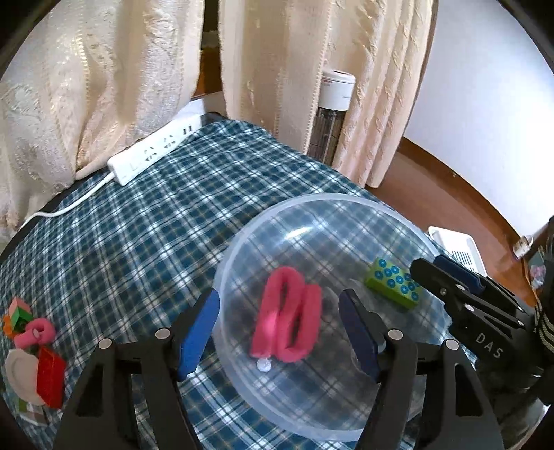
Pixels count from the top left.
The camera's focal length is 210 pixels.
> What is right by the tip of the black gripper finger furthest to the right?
a small green and yellow block
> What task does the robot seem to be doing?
It seems to be moving small objects into or out of a clear bowl.
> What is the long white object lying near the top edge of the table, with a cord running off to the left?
a power strip
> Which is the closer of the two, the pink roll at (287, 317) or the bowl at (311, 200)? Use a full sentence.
From the camera's viewpoint, the closer of the pink roll at (287, 317) and the bowl at (311, 200) is the pink roll.
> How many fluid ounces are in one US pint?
16 fluid ounces
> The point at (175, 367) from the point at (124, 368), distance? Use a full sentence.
The actual distance between the point at (175, 367) and the point at (124, 368) is close to 2.7cm.
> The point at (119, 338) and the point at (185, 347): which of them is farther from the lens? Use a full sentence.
Checking the point at (119, 338) against the point at (185, 347), the farther from the camera turns out to be the point at (119, 338).
